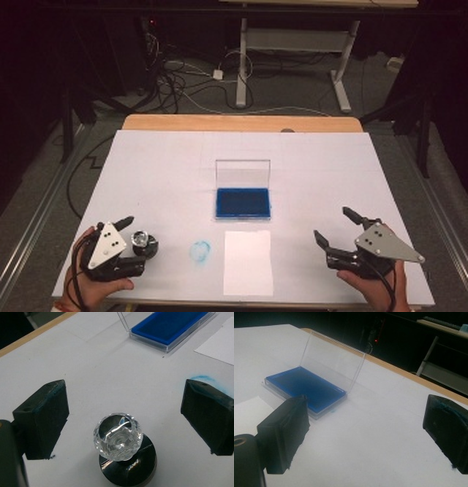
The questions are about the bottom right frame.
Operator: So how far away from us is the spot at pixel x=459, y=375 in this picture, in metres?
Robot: Its depth is about 1.511 metres.
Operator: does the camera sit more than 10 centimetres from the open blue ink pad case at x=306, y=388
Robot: yes
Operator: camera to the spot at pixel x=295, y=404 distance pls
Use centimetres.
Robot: Estimated at 8.3 centimetres.
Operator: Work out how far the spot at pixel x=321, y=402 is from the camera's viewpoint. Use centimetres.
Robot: It's roughly 27.5 centimetres from the lens.
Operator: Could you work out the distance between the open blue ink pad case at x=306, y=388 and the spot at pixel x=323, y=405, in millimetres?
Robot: Around 56 millimetres, point to point.
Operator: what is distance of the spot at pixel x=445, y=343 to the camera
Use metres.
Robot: About 1.481 metres.
